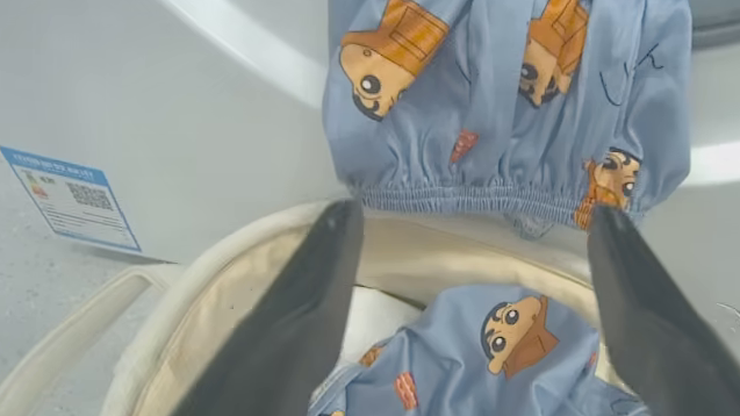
The surface at [704, 374] lies at a distance from the surface at [446, 189] of about 8.4 inches.
The surface at [667, 90] and the surface at [630, 273] are 7.5 inches apart.
The surface at [120, 126] is at a depth of 14.3 inches.
In camera coordinates, the surface at [404, 351] has a depth of 12.9 inches.
The distance from the camera to the surface at [667, 90] is 9.3 inches.
Between the surface at [381, 259] and the surface at [704, 374], the nearer to the camera turns out to be the surface at [704, 374].
The range from the camera to the surface at [446, 189] is 10.9 inches.
